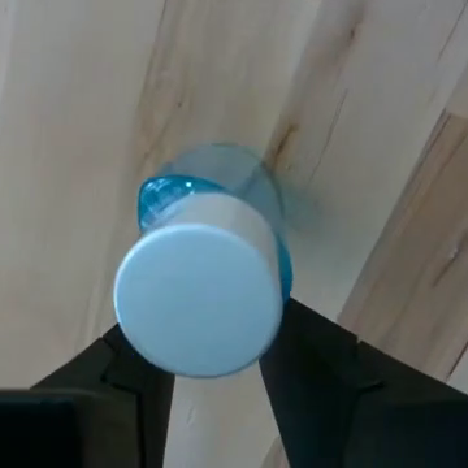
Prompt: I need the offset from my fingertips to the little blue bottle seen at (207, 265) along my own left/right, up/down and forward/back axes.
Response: 6 millimetres to the left, 32 millimetres up, 44 millimetres back

